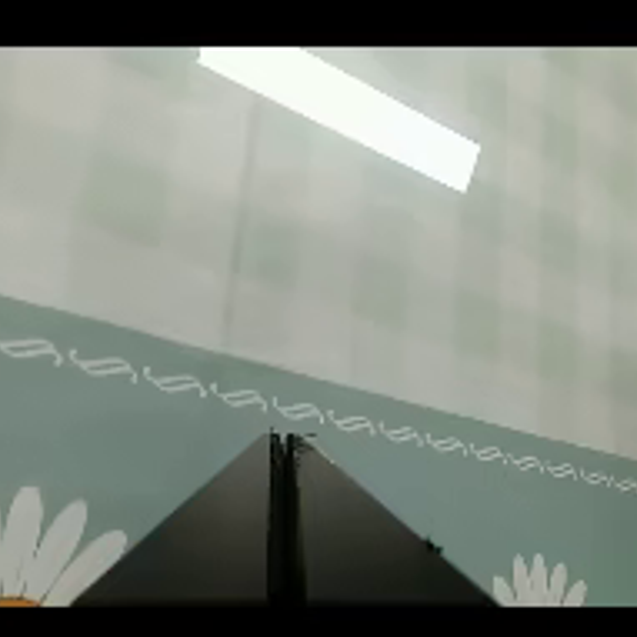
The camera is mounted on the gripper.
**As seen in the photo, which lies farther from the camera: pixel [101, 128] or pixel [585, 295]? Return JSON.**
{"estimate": "pixel [585, 295]"}

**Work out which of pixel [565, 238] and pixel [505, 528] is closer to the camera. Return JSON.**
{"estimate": "pixel [505, 528]"}

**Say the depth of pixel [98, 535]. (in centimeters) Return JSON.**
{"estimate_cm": 32.9}

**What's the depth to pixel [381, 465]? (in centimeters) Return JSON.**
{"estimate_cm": 43.1}

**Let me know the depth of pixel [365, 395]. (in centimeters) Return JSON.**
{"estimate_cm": 43.3}

